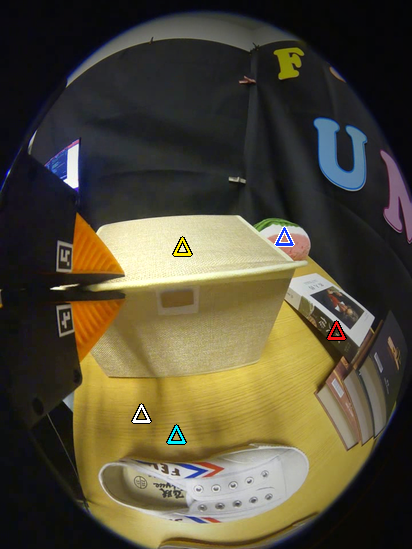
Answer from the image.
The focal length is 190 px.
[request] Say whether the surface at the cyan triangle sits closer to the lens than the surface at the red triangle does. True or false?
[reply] true
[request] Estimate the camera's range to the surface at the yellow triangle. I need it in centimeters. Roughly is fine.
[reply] 20 cm
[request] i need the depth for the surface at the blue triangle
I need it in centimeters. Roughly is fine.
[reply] 50 cm
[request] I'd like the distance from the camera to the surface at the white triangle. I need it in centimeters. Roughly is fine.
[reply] 20 cm
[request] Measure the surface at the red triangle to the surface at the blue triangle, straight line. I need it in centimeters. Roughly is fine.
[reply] 33 cm
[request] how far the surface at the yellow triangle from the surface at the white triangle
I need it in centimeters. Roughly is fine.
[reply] 24 cm
